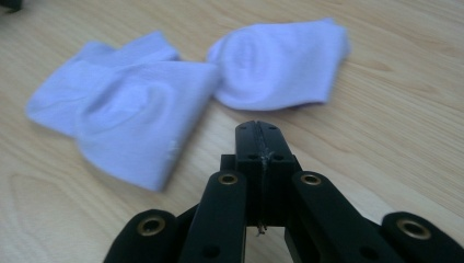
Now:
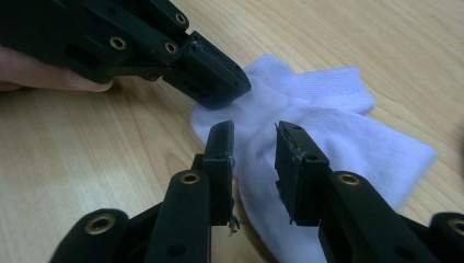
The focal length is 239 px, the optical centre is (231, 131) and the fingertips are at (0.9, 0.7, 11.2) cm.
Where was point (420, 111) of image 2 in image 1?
[185, 47]
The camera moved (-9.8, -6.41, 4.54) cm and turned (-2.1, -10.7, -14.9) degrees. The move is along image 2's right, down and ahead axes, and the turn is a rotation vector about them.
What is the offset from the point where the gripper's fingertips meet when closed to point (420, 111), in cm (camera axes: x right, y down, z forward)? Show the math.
In image 1: (185, 47)
Lens distortion: small
Without the rotation = (185, 47) rotated by (2.1, 10.7, 14.9) degrees = (254, 35)
Shift in x = 254 - 420 = -166 px
Pixels from centre = 254 - 231 = 23 px
Depth = (focal length * move right - pixels from centre * move ahead) / shift = (239 * (-9.8) - 23 * 4.54) / (-166) = (-2342.2 - 104.42) / (-166) = -2446.62 / (-166) = 14.7 cm
Right of the camera ~ 11.8 cm
Down from the camera ~ -1.2 cm
From the fingertips = (right, down, depth) - fingertips = (11.8, -1.2, 14.7) - (0.9, 0.7, 11.2) = (10.9, -1.9, 3.5) cm
Between the fingers? no
